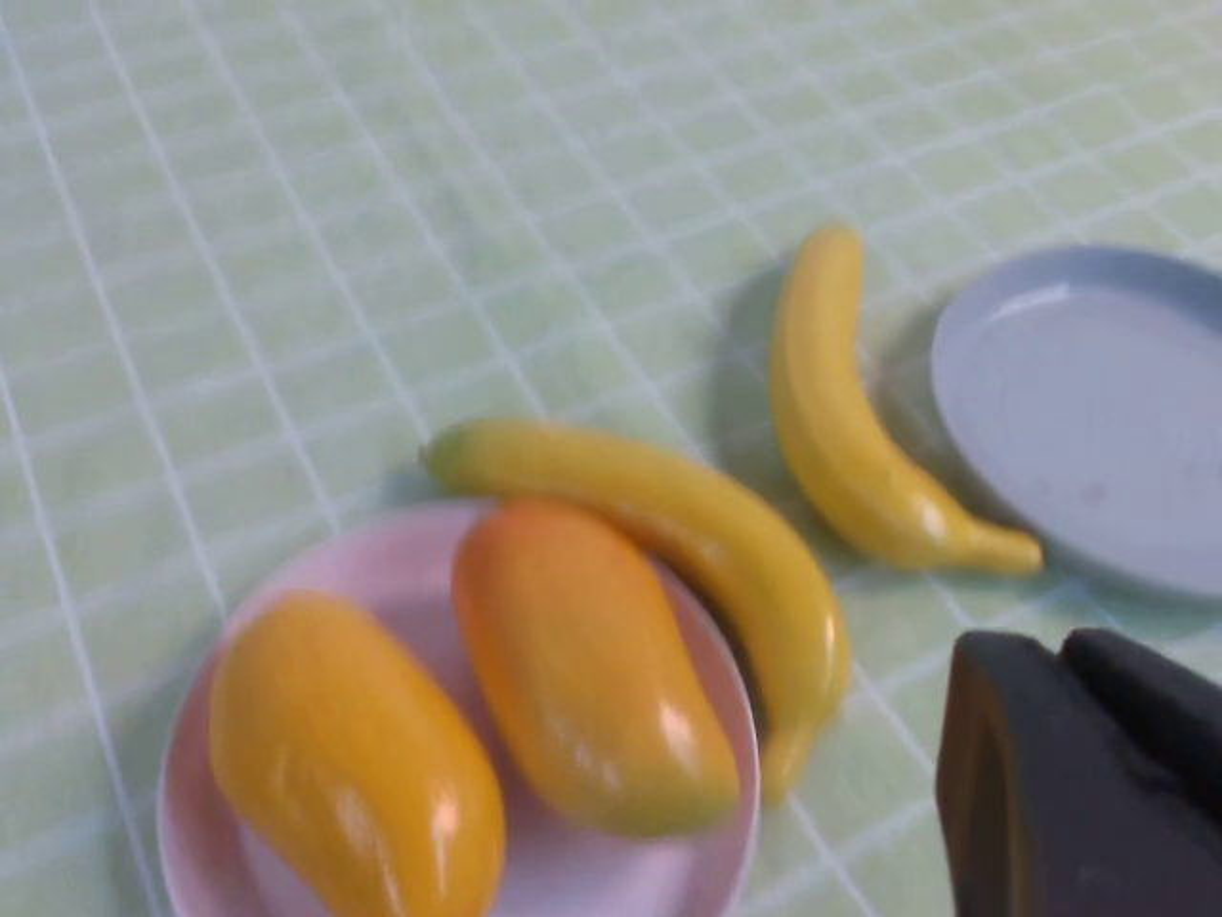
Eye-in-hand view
- between the grey-blue plate @ column 1075, row 362 and the mango @ column 604, row 717 which is further from camera
[a] the mango
[b] the grey-blue plate
- [b] the grey-blue plate
- Estimate the camera's range to the pink plate @ column 566, row 870.
[a] 0.098 m
[b] 0.151 m
[c] 0.357 m
[d] 0.232 m
- [c] 0.357 m
- Let me know the length of the mango @ column 604, row 717.
[a] 0.116 m
[b] 0.069 m
- [a] 0.116 m
- Let's figure out how wide the mango @ column 604, row 717 is.
[a] 0.063 m
[b] 0.010 m
[c] 0.034 m
[d] 0.019 m
- [a] 0.063 m
- Tell me the distance from the viewpoint to the banana @ column 690, row 514.
[a] 0.399 m
[b] 1.581 m
[c] 0.201 m
[d] 0.794 m
- [a] 0.399 m
